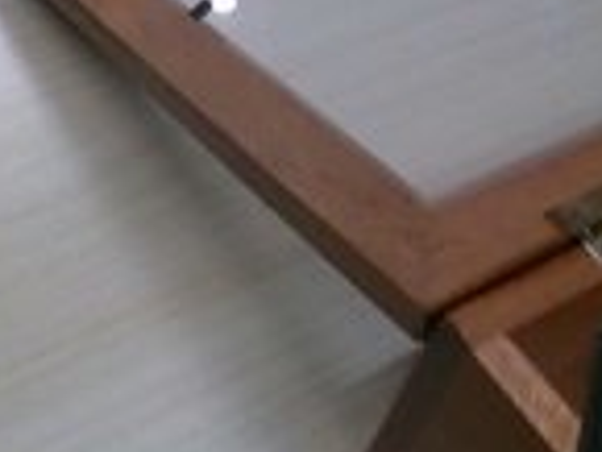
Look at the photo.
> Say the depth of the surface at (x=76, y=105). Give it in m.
about 0.229 m
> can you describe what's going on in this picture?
a brown wooden box is seen close up with its framed lid swung open, and a metal hinge shows at the right edge. the middle of the lid looks clear, so the pale streaky surface shows through it. the picture is a bit blurry and there's a soft shadow on the surface.
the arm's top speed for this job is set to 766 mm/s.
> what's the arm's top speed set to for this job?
766 mm/s
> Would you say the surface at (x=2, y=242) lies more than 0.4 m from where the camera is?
nope
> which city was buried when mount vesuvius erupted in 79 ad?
pompeii was buried, along with nearby towns like herculaneum.
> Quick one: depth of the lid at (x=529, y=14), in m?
about 0.283 m
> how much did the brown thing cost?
i can't tell what it cost from a photo.
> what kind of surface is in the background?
it's a pale surface with faint, wood-grain-like streaks.
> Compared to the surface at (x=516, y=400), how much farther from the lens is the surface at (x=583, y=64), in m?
about 0.136 m
